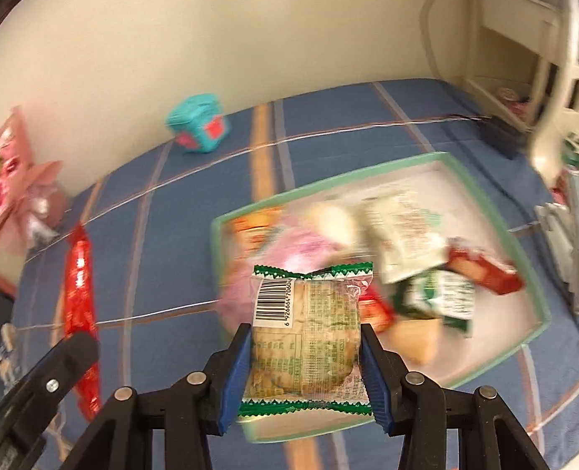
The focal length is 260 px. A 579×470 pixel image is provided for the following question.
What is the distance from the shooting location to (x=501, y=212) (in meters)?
0.230

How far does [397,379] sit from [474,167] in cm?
32.7

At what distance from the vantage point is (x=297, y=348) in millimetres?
104

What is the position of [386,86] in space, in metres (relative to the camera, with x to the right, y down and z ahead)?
(0.189, -0.307, 0.431)

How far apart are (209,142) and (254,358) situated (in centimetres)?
38.2

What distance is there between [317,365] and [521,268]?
9.29 inches

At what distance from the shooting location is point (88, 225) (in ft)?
1.419

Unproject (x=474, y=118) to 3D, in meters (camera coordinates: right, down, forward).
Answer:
(0.316, -0.216, 0.328)

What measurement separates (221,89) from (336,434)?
55.9 centimetres

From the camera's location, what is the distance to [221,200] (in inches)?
13.29

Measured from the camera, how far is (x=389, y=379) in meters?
0.071

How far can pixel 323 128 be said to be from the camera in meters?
0.375

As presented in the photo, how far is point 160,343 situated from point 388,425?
26.8 cm

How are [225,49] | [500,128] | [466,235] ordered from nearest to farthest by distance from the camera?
[466,235], [500,128], [225,49]

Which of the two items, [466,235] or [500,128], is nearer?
[466,235]

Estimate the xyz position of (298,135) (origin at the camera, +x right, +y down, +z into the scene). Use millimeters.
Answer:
(12, -156, 378)

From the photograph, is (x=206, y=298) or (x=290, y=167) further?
(x=290, y=167)

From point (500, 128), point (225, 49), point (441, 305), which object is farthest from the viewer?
point (225, 49)

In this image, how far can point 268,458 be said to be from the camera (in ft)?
0.521

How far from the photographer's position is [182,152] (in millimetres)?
454

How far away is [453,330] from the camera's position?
181mm

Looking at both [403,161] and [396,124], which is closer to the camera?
[403,161]
